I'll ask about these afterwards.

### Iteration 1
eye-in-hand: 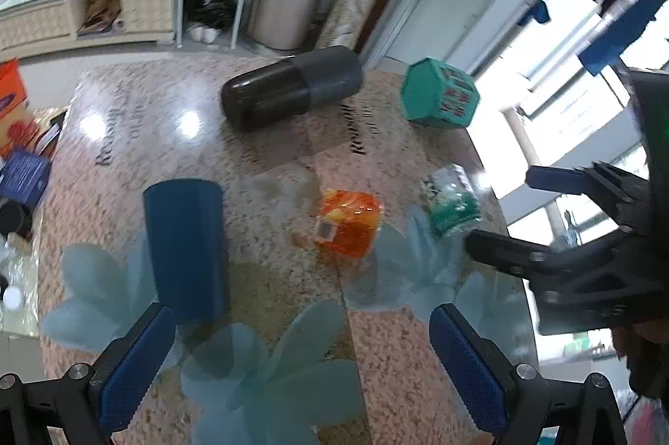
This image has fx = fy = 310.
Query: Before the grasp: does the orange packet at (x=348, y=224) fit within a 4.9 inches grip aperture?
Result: yes

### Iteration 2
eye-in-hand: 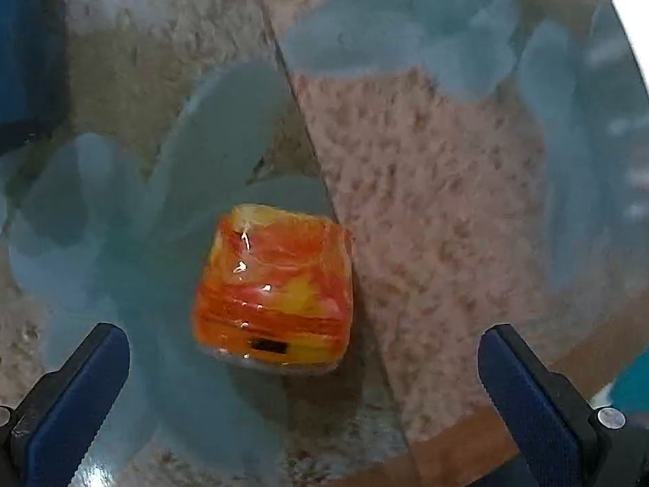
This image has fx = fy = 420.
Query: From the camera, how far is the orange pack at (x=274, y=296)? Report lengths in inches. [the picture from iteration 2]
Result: around 5.7 inches
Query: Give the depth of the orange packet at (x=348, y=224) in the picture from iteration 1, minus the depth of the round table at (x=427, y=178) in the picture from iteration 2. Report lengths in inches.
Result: 2.0 inches
